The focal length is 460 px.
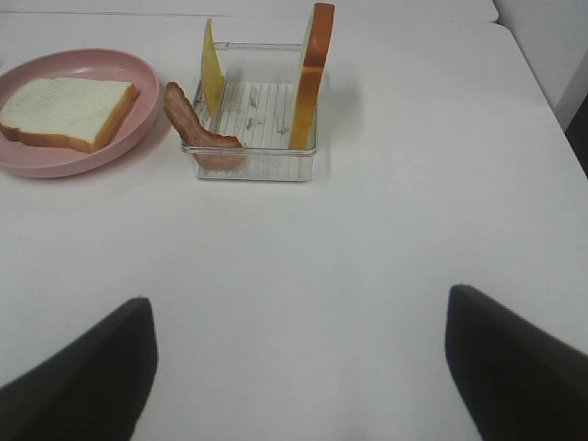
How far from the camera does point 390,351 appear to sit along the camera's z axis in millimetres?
359

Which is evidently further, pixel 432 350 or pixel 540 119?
pixel 540 119

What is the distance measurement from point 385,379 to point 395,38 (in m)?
0.481

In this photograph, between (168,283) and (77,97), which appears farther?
(77,97)

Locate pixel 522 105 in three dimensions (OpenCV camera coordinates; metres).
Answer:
(0.272, -0.118, 0.554)

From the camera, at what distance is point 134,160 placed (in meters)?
0.498

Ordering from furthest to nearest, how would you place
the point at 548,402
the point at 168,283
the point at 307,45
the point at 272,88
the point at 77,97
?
the point at 272,88 → the point at 77,97 → the point at 307,45 → the point at 168,283 → the point at 548,402

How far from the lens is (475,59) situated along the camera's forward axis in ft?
2.021

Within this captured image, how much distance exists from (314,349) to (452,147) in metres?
0.280

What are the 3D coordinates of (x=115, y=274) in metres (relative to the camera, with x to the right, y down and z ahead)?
(-0.157, 0.062, 0.406)

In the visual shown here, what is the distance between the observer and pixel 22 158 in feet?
1.609

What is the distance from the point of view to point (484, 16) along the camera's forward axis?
685 mm

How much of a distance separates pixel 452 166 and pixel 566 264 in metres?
0.142

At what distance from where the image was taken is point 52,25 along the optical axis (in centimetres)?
67.1

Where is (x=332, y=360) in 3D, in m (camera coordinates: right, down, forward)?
(0.029, 0.120, 0.354)

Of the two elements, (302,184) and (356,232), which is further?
(302,184)

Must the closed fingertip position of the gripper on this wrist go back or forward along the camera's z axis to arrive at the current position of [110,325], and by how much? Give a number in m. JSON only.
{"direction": "back", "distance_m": 0.021}

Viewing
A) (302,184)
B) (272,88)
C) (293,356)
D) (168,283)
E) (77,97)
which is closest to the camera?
(293,356)

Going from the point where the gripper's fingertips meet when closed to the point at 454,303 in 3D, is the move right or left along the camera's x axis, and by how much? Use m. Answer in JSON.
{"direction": "right", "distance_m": 0.039}

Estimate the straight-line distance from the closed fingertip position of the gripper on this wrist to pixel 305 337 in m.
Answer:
0.257

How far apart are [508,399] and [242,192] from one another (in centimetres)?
39.1

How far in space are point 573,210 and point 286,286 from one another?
290 mm

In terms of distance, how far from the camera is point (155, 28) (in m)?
0.666

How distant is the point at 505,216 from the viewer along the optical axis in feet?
1.463

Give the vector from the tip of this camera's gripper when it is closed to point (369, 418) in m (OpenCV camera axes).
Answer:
(0.053, 0.120, 0.207)

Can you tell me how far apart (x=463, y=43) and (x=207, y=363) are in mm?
539

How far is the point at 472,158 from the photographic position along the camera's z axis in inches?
19.55
